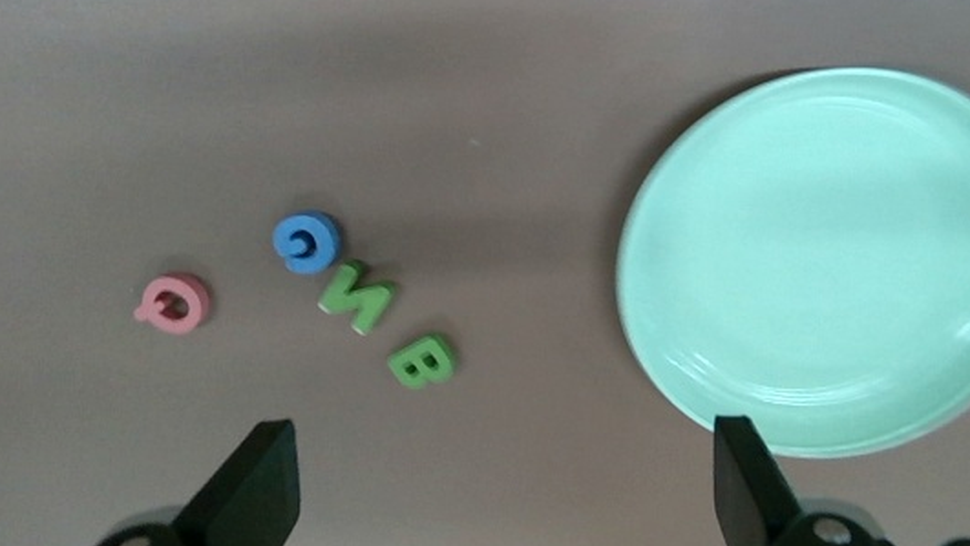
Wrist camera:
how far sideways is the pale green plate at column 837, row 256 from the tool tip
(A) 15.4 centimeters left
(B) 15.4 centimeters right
B
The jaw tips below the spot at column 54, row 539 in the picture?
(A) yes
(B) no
B
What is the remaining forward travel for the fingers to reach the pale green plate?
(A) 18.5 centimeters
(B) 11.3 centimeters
A
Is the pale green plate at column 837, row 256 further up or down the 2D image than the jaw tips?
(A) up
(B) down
A
